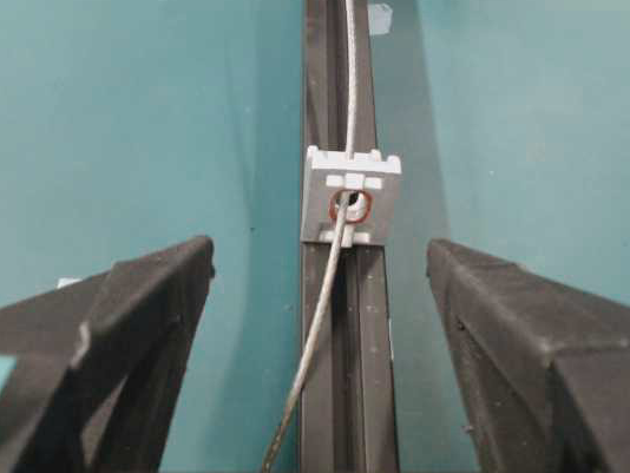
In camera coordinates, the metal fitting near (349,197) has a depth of 171 millimetres.
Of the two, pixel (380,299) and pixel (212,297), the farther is pixel (212,297).
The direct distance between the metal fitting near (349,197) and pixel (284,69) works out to 115 millimetres.
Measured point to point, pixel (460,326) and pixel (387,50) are 171 millimetres apart.
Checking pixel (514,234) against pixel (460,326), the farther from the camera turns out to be pixel (514,234).
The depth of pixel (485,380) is 127 millimetres.
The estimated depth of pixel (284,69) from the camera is 272 millimetres.
